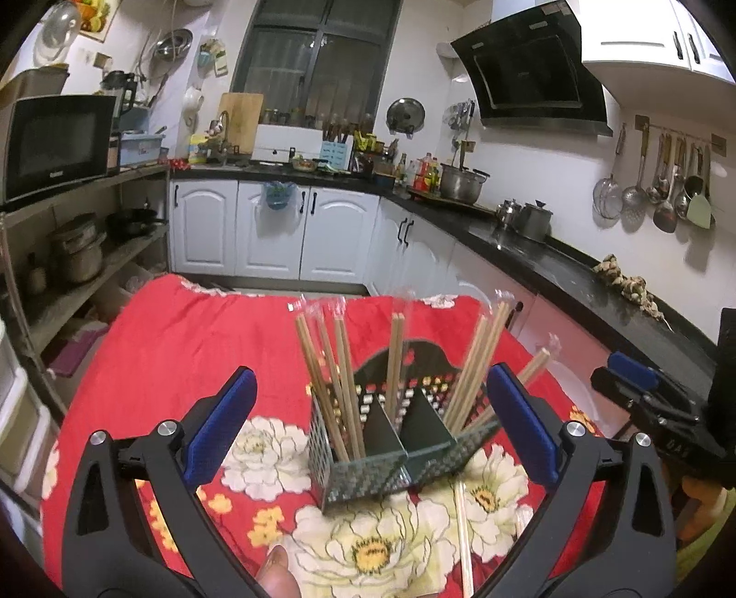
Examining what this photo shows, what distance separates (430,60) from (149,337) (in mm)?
2501

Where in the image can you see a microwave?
(55,143)

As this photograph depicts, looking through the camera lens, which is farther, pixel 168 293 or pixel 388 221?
pixel 388 221

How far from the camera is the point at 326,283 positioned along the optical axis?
1799 millimetres

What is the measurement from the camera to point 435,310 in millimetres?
624

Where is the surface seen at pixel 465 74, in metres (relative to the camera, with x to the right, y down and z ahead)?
(0.757, -1.696, 1.620)

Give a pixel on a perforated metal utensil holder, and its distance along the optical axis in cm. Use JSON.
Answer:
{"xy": [368, 469], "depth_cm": 19.5}

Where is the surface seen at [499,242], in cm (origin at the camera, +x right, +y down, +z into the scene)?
(38.8, -14.9, 76.1)

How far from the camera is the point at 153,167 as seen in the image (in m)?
1.000

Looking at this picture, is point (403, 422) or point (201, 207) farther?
point (201, 207)

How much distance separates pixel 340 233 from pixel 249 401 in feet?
5.269

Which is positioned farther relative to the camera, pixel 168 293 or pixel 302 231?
pixel 302 231

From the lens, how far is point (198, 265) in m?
1.512

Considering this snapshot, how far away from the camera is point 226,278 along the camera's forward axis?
161.2 cm

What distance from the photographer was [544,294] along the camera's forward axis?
1.738ft

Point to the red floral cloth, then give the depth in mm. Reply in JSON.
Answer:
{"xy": [184, 341], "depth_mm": 374}

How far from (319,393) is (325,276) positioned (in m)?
1.582

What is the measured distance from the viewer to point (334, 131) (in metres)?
1.855

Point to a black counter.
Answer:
(575, 272)

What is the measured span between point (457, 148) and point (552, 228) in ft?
3.400

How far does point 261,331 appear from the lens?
0.448m
